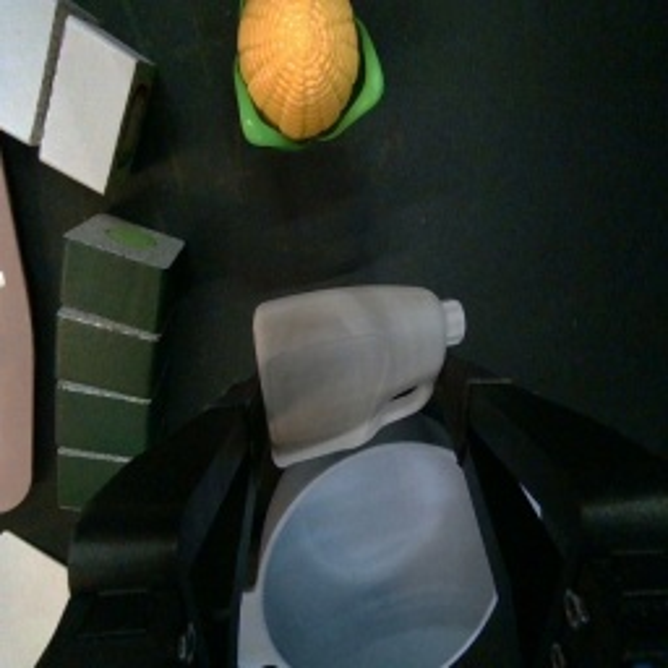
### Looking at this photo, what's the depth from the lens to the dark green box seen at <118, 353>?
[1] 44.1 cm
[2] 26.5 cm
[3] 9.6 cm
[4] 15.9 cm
[4] 15.9 cm

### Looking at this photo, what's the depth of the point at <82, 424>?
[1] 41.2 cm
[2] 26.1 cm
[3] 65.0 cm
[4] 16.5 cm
[4] 16.5 cm

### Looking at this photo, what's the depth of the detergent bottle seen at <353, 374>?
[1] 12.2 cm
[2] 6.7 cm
[1] 12.2 cm

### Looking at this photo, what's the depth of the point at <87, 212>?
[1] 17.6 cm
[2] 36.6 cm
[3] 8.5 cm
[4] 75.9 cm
[1] 17.6 cm

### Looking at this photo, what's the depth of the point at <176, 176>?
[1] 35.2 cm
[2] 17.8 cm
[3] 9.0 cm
[2] 17.8 cm

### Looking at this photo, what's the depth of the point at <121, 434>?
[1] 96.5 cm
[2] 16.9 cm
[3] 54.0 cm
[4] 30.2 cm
[2] 16.9 cm

